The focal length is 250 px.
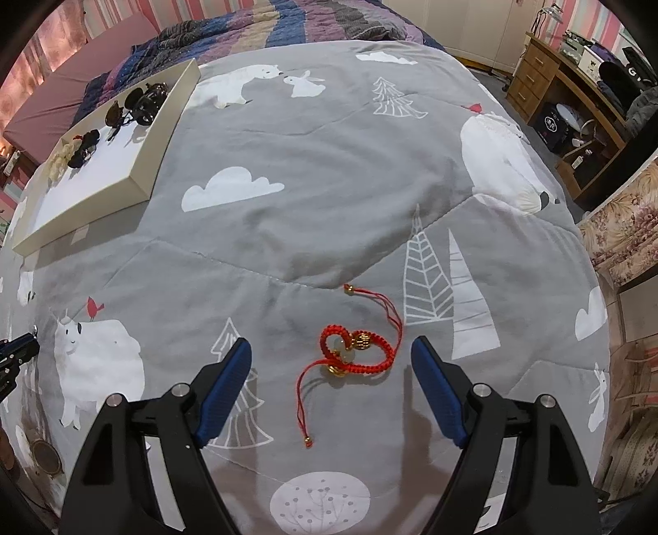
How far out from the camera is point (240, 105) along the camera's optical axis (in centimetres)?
20.6

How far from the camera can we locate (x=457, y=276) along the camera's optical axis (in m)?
0.145

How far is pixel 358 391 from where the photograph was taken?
125 mm

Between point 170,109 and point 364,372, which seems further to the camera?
point 170,109

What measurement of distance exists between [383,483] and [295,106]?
0.973 feet

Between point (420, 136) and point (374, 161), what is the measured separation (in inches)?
2.13

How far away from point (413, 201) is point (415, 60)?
25.8 cm

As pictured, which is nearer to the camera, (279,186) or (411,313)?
(411,313)

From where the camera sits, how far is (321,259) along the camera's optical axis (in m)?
0.149

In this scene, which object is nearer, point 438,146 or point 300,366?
point 300,366

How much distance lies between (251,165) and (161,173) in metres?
0.095

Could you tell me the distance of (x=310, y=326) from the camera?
0.452 feet

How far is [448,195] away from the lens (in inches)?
6.42

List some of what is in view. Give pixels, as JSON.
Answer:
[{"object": "red braided bracelet", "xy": [353, 350]}]

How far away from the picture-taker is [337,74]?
21.8cm

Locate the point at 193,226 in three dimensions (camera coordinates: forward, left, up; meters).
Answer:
(0.162, 0.098, 0.032)

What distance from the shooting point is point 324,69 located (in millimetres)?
223

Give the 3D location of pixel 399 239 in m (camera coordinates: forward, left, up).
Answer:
(0.153, -0.044, 0.019)
